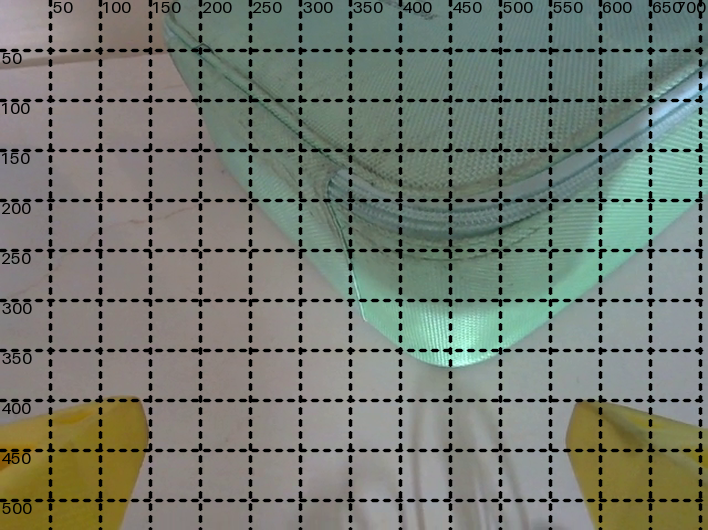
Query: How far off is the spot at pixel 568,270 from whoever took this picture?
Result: around 0.154 m
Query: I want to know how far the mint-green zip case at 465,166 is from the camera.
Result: around 0.116 m
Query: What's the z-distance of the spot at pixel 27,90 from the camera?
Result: around 0.443 m
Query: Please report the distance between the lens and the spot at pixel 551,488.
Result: around 0.143 m
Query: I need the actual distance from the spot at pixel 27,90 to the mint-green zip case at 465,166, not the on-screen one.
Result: around 0.512 m
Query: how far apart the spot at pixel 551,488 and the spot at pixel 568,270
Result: around 0.074 m
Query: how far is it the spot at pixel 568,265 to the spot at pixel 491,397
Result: around 0.057 m
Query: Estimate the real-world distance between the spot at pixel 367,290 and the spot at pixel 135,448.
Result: around 0.098 m
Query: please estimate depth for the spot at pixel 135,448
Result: around 0.091 m
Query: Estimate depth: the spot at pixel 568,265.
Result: around 0.152 m
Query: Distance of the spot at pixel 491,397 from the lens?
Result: around 0.166 m
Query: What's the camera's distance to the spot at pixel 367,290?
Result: around 0.170 m
